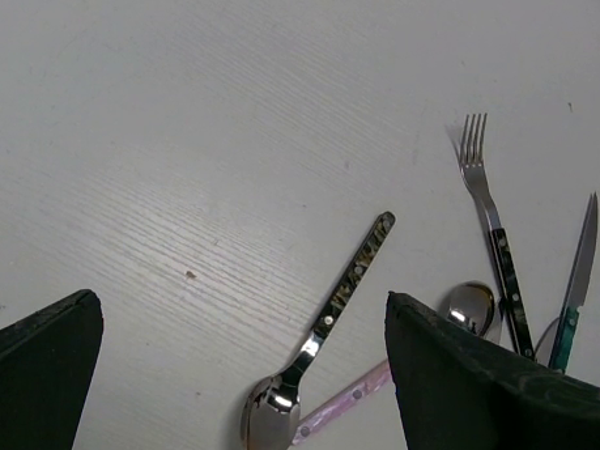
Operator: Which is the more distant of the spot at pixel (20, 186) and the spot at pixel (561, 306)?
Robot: the spot at pixel (561, 306)
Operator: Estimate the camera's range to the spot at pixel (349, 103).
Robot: approximately 426 mm
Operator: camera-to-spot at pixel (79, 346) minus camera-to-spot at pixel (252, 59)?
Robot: approximately -275 mm
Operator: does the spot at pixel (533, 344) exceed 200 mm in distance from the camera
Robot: yes
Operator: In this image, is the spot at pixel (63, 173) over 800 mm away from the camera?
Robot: no
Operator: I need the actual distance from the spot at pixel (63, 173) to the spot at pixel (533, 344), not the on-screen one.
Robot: approximately 393 mm
